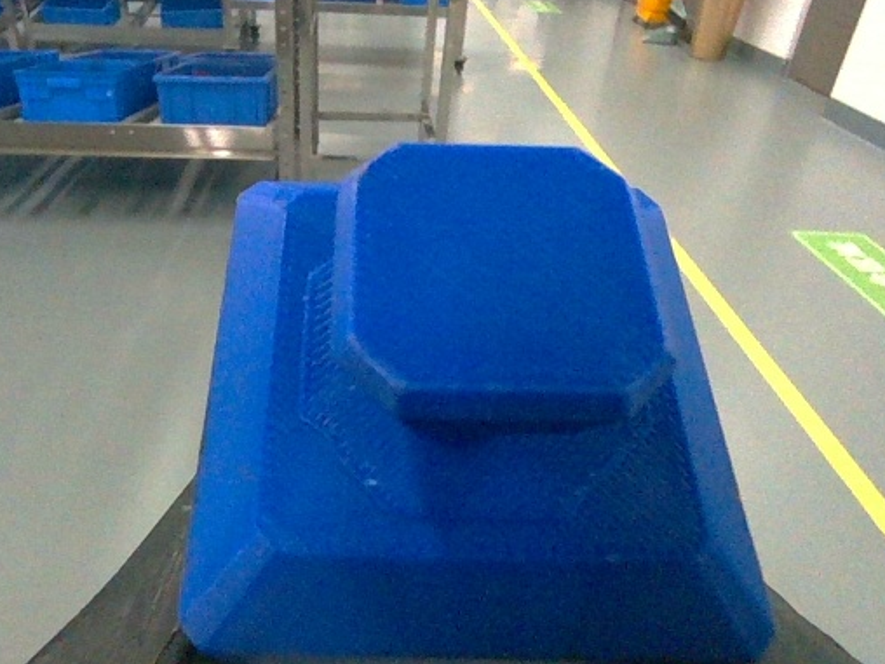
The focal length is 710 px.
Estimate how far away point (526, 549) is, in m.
0.06
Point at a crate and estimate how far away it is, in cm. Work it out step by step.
Position in the image: (216, 89)
Endpoints: (157, 88), (276, 88)
Span in pixels = 276 - 157 = 119 px
Real span ≈ 36.4 cm
Depth = focal length × real span / span in pixels = 710 × 36.4 / 119 = 217.2 cm
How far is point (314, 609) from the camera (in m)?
0.06
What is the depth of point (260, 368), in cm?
6.5
